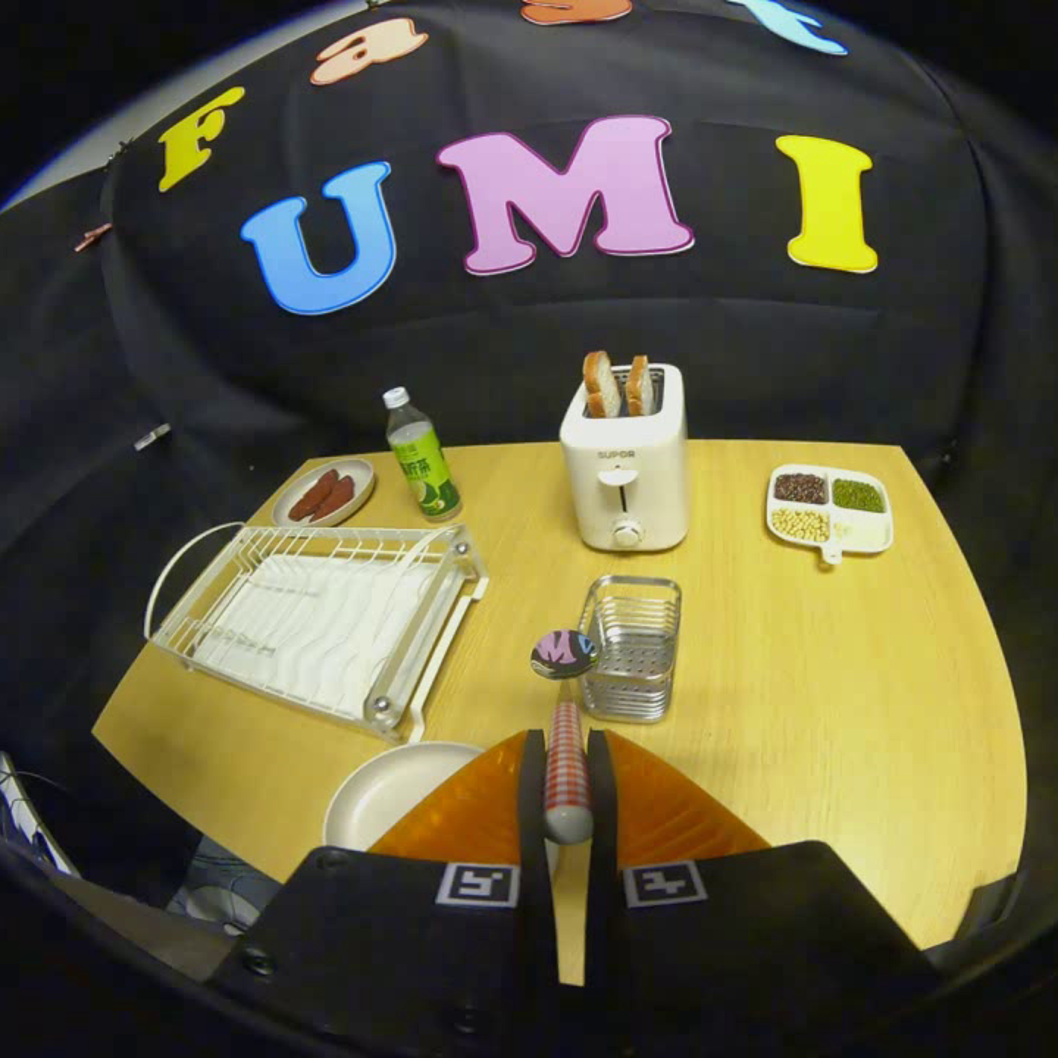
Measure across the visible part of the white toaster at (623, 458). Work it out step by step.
Actual size: about 12.0 cm
Endpoints: (566, 463), (686, 454)
Apparent size = sqrt((686 - 566)^2 + (463 - 454)^2) = 120 px
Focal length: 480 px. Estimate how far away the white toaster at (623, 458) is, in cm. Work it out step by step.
Distance = focal length * actual size / apparent size = 480 * 12.0 / 120 = 48.0 cm
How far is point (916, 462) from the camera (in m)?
0.81
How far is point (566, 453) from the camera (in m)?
0.48
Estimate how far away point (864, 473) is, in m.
0.58
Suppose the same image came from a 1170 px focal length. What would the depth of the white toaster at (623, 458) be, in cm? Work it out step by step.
Distance = focal length * actual size / apparent size = 1170 * 12.0 / 120 = 117.0 cm
